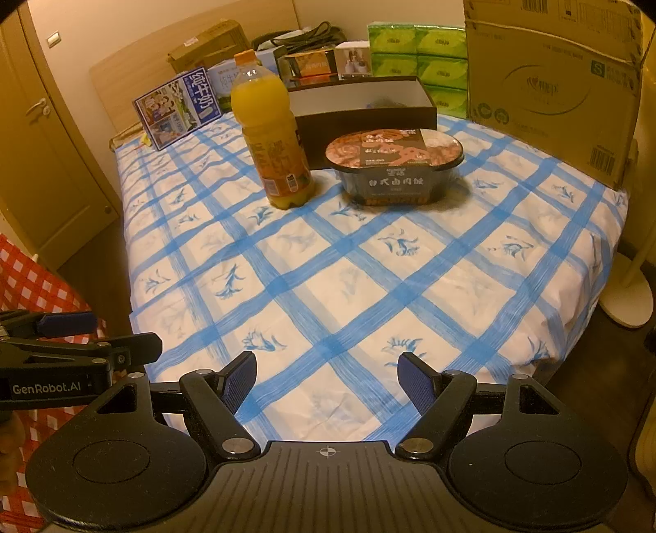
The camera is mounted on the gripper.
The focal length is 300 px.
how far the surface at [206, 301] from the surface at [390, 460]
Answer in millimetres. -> approximately 401 mm
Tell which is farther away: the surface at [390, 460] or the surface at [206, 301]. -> the surface at [206, 301]
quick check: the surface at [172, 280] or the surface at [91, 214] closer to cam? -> the surface at [172, 280]
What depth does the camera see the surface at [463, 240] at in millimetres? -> approximately 396 mm
